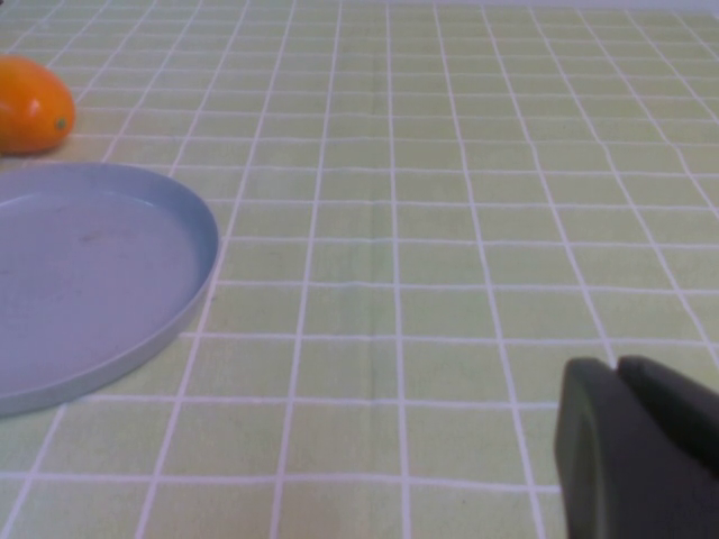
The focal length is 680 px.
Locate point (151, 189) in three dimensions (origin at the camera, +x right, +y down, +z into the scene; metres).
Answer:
(-0.138, -0.064, 0.458)

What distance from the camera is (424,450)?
0.30m

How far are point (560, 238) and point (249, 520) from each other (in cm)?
26.5

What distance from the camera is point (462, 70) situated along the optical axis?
661 millimetres

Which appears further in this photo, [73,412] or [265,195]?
[265,195]

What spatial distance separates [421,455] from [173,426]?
112 millimetres

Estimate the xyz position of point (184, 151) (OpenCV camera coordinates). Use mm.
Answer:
(-132, -102, 522)

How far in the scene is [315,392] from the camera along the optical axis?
1.071 ft

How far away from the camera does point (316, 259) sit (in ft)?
1.35

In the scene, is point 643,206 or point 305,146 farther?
point 305,146

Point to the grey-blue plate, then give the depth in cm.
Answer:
(91,270), 40.0 cm

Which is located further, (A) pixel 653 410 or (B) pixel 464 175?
(B) pixel 464 175

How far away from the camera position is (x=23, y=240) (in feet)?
1.38

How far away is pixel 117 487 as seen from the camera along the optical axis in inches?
11.14

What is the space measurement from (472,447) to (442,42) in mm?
535

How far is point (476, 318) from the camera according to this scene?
1.218ft

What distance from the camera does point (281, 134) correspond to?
54.7cm

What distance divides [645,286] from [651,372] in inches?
12.24
